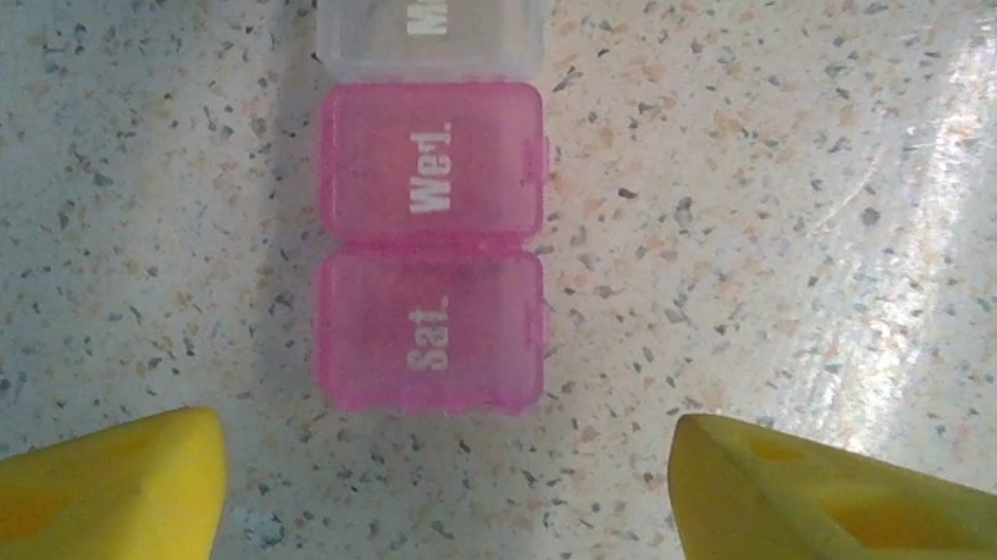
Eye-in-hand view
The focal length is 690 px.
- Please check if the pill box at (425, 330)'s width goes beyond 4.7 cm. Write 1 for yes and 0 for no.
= 0
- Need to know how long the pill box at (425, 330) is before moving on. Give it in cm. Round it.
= 4
